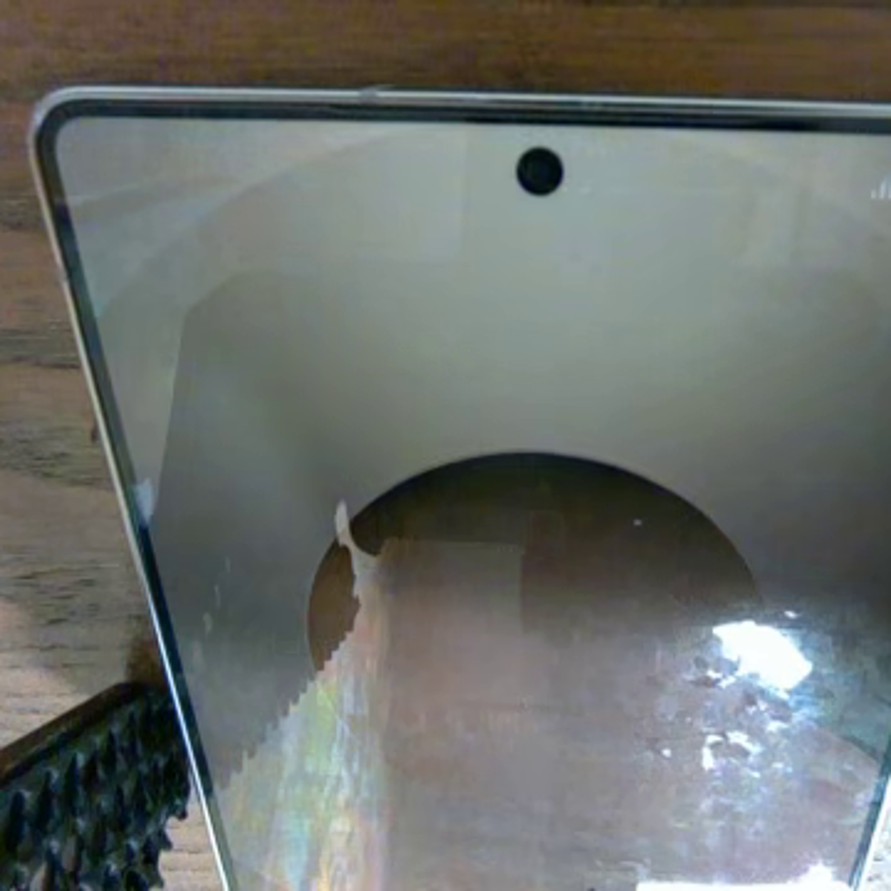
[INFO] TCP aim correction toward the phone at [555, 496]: 0.0 centimetres right / 3.4 centimetres up
